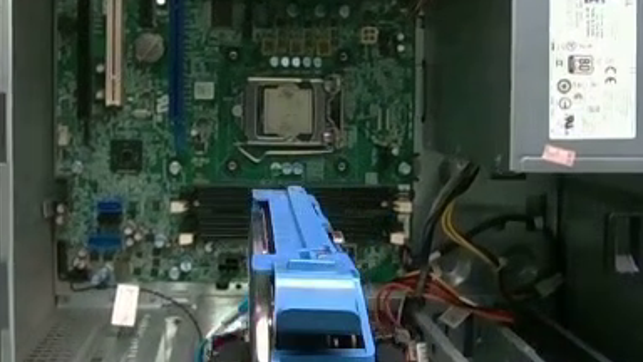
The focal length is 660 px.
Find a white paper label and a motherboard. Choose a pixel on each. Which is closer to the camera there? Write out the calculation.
White paper label: at (590, 7), depth ~ 31.1 cm
Motherboard: at (236, 61), depth ~ 44.5 cm
Compare the depths: 31.1 < 44.5
Closer: white paper label
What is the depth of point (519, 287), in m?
0.459
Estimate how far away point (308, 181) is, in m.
0.448
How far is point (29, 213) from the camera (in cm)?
39.4
